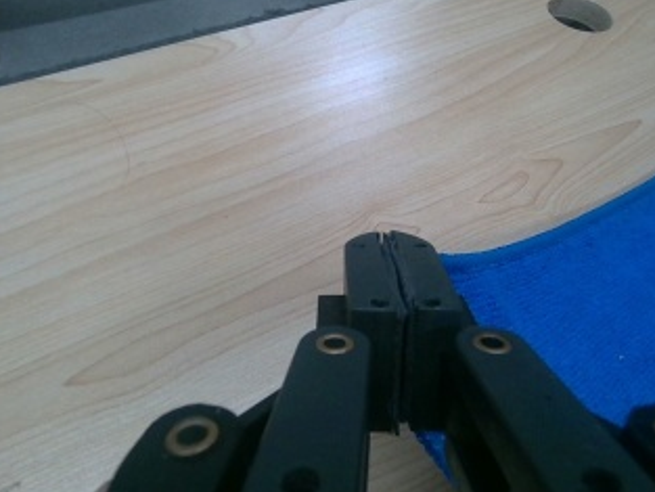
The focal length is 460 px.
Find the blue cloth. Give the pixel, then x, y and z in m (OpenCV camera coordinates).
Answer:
[649,277], at (0.148, 0.014, 0.204)

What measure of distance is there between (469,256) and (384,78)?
0.133 meters

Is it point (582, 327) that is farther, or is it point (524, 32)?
point (524, 32)

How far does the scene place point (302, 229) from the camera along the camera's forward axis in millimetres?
210

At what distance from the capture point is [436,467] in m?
0.156

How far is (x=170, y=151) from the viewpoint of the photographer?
23.2 cm

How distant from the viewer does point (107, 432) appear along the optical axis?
0.157 meters

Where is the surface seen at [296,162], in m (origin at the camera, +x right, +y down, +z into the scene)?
(-0.016, -0.043, 0.234)

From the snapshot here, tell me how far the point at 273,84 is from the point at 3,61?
1210mm

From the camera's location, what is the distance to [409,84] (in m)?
0.274

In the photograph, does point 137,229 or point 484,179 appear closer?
point 137,229

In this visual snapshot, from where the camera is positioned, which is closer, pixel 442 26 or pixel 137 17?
pixel 442 26

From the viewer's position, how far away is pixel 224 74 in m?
0.269

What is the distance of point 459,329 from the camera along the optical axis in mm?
79

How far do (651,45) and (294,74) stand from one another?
0.261 meters

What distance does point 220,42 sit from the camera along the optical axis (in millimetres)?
286

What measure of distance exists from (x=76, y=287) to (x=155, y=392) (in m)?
0.058

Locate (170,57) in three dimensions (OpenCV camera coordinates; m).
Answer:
(-0.095, -0.114, 0.275)
